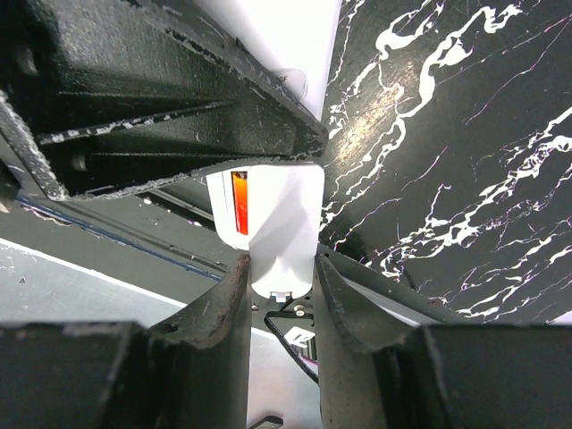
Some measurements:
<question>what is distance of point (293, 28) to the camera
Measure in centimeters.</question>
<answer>I'd say 8.8cm.</answer>
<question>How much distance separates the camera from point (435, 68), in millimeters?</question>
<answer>Estimated at 254mm.</answer>
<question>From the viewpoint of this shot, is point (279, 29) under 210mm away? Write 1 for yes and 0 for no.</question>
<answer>1</answer>
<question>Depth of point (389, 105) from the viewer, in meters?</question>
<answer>Depth: 0.271m.</answer>
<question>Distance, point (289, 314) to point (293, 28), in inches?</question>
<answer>About 14.6in.</answer>
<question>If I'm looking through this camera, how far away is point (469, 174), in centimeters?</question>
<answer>Somewhere near 31.6cm.</answer>
